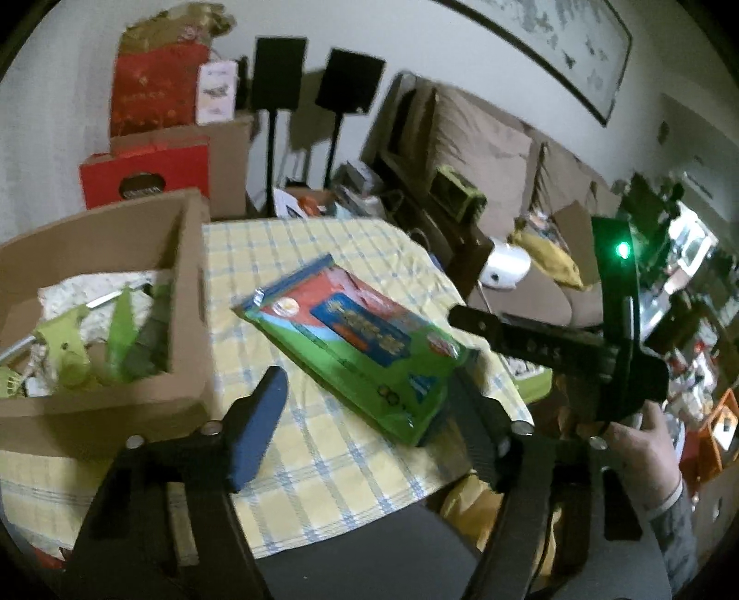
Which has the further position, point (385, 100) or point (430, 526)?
point (385, 100)

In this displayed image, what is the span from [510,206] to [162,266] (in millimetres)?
1148

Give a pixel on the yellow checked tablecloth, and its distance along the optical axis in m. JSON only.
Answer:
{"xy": [324, 462], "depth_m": 0.185}

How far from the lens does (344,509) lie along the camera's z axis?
0.527 feet

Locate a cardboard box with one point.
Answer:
(93,323)

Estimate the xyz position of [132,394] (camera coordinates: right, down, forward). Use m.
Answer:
(-0.114, 0.047, 0.098)

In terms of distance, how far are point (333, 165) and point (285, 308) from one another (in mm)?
997

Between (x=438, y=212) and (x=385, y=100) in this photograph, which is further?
(x=385, y=100)

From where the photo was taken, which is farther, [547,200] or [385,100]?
[547,200]

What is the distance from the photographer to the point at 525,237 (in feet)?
3.212

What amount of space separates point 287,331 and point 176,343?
12.4 cm

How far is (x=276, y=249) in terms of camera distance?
13.94 inches

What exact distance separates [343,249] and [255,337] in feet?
0.616

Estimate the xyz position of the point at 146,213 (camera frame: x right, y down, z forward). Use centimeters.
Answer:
(-22.9, -8.8, 22.2)

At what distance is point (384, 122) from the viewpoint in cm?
98.3

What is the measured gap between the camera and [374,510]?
0.539 feet

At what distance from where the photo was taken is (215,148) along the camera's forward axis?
532 mm

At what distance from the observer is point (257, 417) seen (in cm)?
8.3

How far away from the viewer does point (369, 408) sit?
0.705ft
